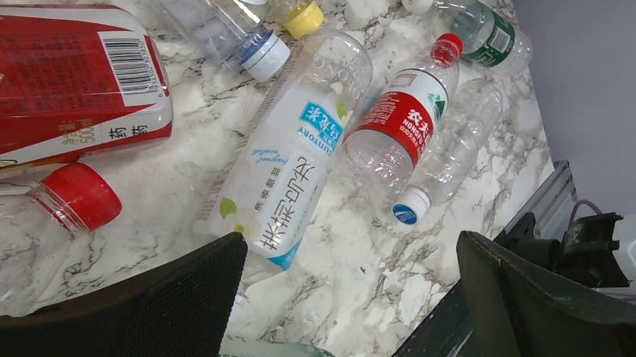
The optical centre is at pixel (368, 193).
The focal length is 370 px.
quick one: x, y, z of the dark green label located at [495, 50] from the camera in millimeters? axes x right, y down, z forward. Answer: (159, -179, 466)
